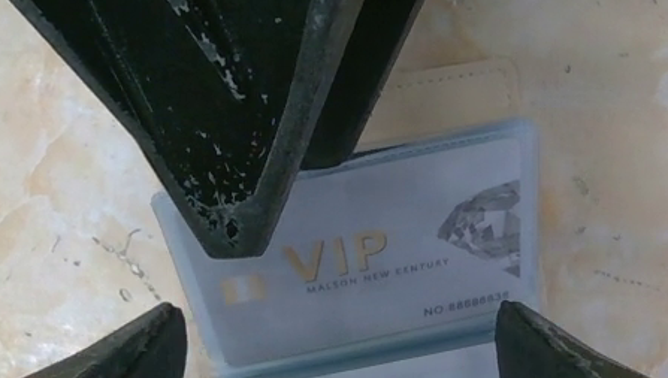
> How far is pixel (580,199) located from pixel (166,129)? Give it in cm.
13.1
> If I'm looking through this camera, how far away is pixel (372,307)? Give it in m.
0.173
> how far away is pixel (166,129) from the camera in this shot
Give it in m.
0.108
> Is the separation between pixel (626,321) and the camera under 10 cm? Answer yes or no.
no
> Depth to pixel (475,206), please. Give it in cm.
17.0
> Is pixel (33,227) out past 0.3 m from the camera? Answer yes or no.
no
